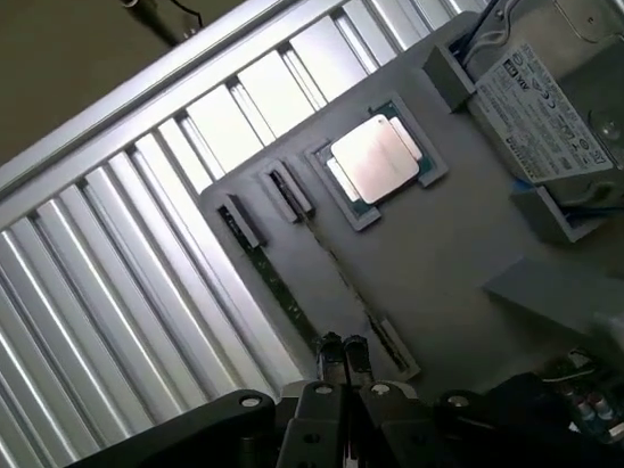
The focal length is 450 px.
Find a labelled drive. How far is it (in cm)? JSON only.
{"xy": [541, 111], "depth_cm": 18.9}
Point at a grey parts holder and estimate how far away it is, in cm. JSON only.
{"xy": [456, 246], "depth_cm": 26.6}
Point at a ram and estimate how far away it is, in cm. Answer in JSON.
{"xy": [282, 287], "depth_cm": 26.9}
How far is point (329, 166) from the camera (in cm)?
25.9
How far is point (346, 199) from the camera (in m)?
0.26
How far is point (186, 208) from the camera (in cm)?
28.9
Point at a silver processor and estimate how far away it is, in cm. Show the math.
Position in the image: (379, 158)
Edges: (339, 182), (409, 136)
Span in pixels = √((409 − 339)² + (182 − 136)²) = 84 px
Real span ≈ 4.8 cm
Depth = focal length × real span / span in pixels = 450 × 4.8 / 84 = 25.7 cm
